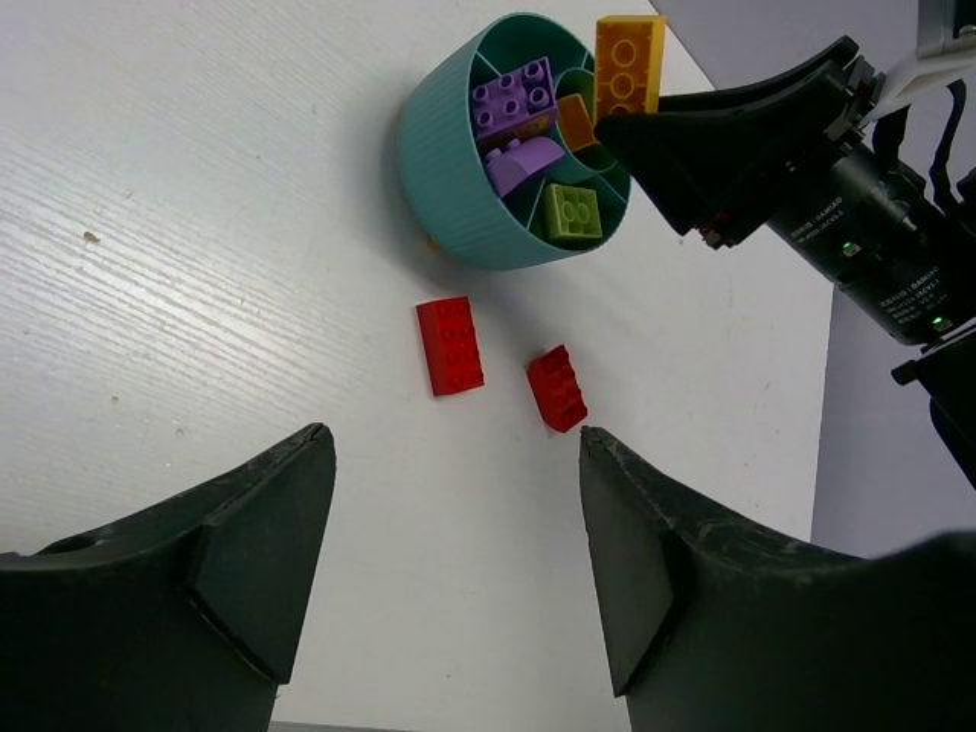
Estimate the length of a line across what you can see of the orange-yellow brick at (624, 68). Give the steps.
Actual size ~ 3.4 cm
Edge pixels: (595, 68), (661, 70)
Apparent size = sqrt((661 - 595)**2 + (70 - 68)**2) = 66 px
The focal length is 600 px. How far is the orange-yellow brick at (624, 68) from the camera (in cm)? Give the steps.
Distance from the camera = focal length * actual size / apparent size = 600 * 3.4 / 66 = 30.9 cm
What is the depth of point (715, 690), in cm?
6.8
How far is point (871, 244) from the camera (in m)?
0.289
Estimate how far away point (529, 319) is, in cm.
47.7
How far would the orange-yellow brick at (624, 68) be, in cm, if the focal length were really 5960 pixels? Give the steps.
Distance from the camera = focal length * actual size / apparent size = 5960 * 3.4 / 66 = 307.0 cm
